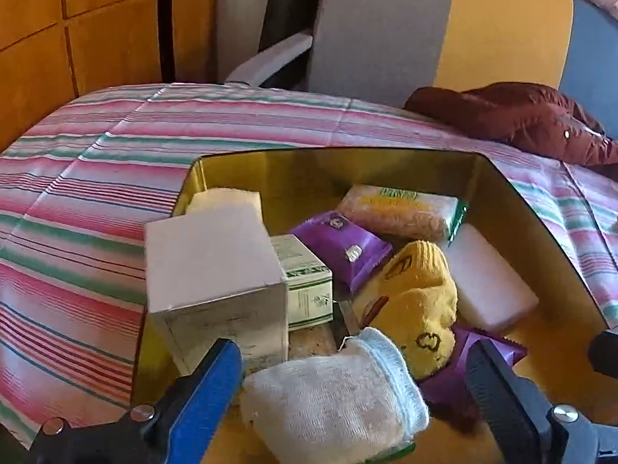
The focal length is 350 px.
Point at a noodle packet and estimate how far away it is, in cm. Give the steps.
Pixel: (400, 208)
Edge pixels: (337, 205), (461, 223)
Span in pixels = √((461 - 337)² + (223 - 205)²) = 125 px
Actual span ≈ 10.1 cm
Distance from the camera = focal length · actual span / span in pixels = 350 · 10.1 / 125 = 28.3 cm
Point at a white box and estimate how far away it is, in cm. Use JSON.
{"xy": [215, 264], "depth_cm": 11.7}
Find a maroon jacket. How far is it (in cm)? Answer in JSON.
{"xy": [557, 124], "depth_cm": 41.0}
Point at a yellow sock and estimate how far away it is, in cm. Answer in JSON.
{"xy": [417, 298], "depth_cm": 17.9}
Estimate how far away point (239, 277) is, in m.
0.115
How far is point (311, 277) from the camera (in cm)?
17.4
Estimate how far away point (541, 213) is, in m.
0.347
